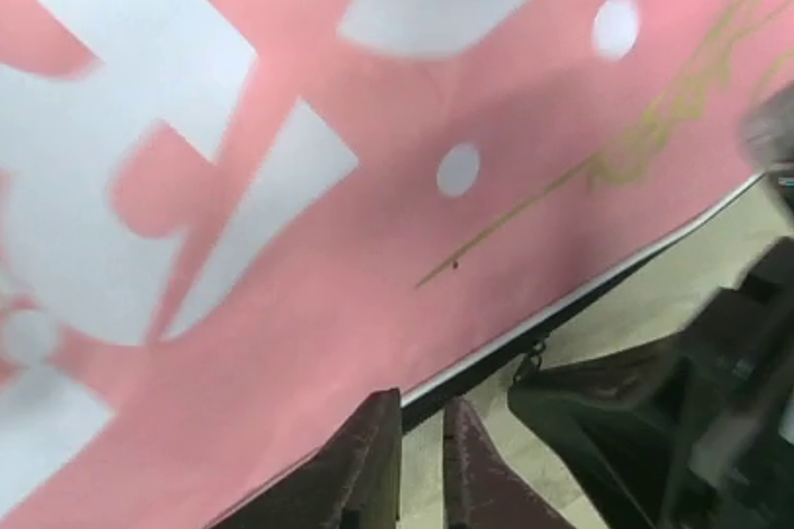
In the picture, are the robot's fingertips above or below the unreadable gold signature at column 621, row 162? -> Below.
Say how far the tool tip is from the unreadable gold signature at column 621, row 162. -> About 143 mm.
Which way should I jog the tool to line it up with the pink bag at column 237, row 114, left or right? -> Left.
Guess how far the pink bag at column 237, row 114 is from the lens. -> About 192 mm.
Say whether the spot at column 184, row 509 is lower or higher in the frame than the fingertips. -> Lower.
